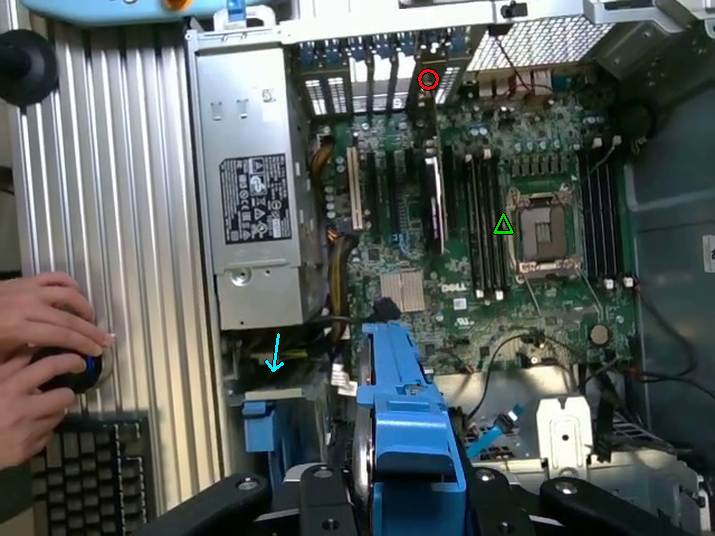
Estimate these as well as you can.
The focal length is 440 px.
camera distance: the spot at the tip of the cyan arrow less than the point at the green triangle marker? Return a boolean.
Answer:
true
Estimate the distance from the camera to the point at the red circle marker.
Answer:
39.7 centimeters
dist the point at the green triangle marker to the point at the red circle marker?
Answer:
16.9 centimeters
